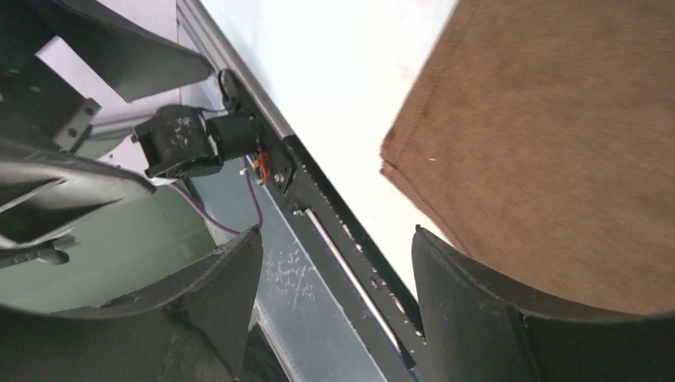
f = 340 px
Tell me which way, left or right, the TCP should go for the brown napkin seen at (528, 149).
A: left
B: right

B: right

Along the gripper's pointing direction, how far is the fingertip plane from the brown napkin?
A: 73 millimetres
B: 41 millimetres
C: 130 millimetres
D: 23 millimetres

A: 73 millimetres

